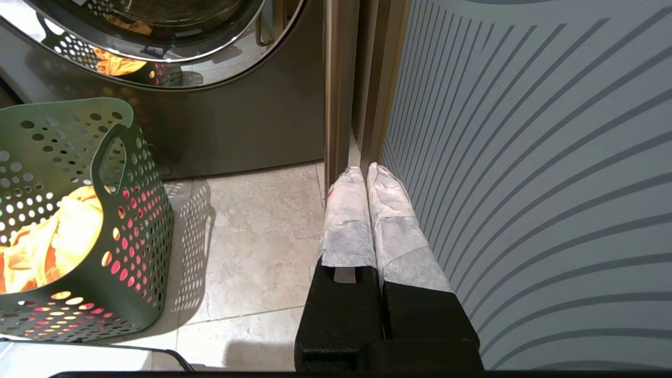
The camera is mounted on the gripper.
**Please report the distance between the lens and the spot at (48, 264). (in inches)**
23.4

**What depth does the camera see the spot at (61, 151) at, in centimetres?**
70.0

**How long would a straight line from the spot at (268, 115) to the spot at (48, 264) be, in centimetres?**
50.3

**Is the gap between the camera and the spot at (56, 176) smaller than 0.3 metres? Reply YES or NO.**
NO

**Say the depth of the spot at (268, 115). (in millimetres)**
781

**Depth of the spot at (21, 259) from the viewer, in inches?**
22.7

